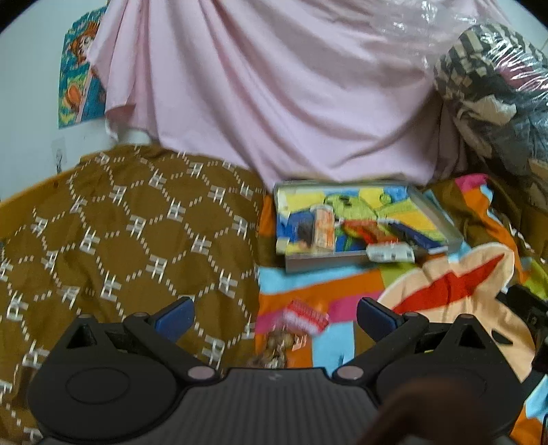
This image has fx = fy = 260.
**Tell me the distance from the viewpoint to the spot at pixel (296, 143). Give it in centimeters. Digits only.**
53.3

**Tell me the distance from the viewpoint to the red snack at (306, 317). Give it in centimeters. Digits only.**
30.7

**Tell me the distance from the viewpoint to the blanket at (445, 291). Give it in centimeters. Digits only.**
33.9

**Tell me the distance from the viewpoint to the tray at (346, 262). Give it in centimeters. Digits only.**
38.8

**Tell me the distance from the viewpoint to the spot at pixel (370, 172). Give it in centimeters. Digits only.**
56.7

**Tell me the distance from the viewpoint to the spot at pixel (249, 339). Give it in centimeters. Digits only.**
30.5

